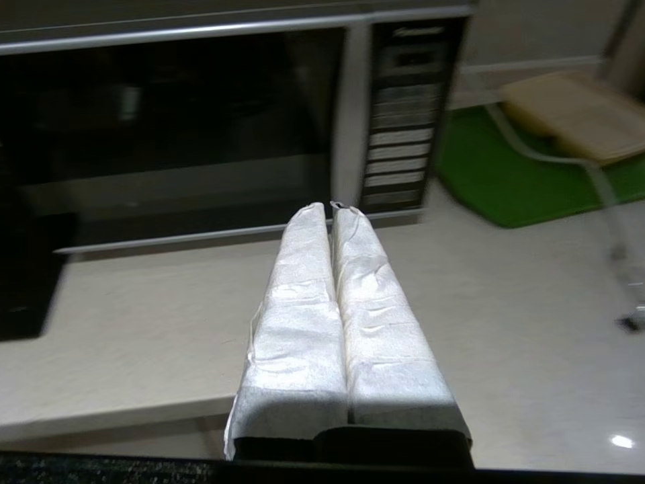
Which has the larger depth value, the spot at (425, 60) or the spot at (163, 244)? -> Farther: the spot at (163, 244)
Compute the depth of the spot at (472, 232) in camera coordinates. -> 60.3 centimetres, roughly.
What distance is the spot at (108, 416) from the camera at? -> The depth is 41.4 centimetres.
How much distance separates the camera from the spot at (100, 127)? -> Looks like 42.4 centimetres.
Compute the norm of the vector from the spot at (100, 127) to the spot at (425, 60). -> Estimated: 33.0 centimetres.
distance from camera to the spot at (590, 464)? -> Its depth is about 40.9 centimetres.
